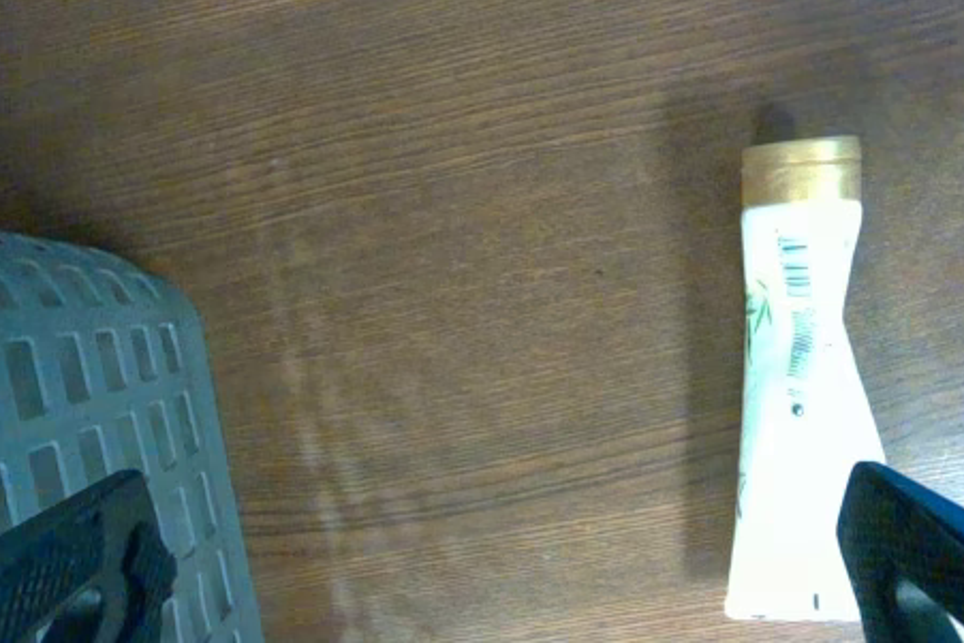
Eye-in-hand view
Query: Tell me the along-axis distance from the gripper's tips to the white tube located at [811, 432].
(A) 4.6 cm
(B) 16.3 cm
(C) 8.7 cm
(D) 2.5 cm
Result: (B) 16.3 cm
Query: Forward gap along the approach axis between gripper tips and the grey perforated plastic basket located at [13, 372]?
(A) 101.4 cm
(B) 47.7 cm
(C) 10.6 cm
(D) 22.4 cm
Result: (C) 10.6 cm
Query: Looking at this frame, how far are the fingertips from the gold cap located at [806, 169]?
(A) 13.6 cm
(B) 24.5 cm
(C) 78.5 cm
(D) 43.8 cm
Result: (B) 24.5 cm
Query: What left-right shift would put the TCP in line with the white tube located at [811, 432]?
(A) left: 13.2 cm
(B) right: 13.2 cm
Result: (B) right: 13.2 cm
Query: how much left or right till im lined up with the grey perforated plastic basket located at [13, 372]
(A) right: 15.2 cm
(B) left: 15.2 cm
Result: (B) left: 15.2 cm
